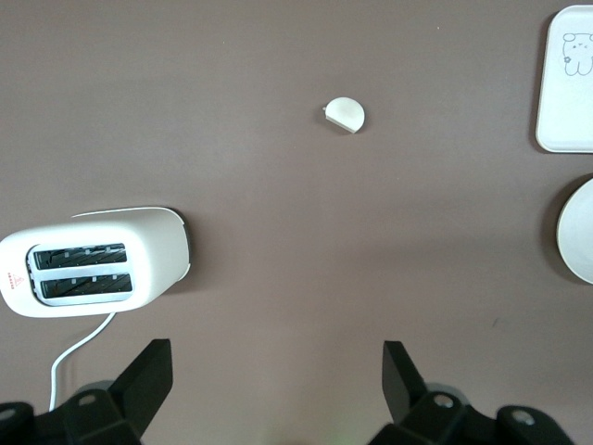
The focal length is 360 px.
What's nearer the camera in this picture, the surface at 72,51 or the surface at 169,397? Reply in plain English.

the surface at 72,51

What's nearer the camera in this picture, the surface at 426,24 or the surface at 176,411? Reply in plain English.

the surface at 426,24

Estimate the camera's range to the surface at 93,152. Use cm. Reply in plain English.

Depth: 61.3 cm.

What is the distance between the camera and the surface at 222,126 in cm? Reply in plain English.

Around 60.0 cm.

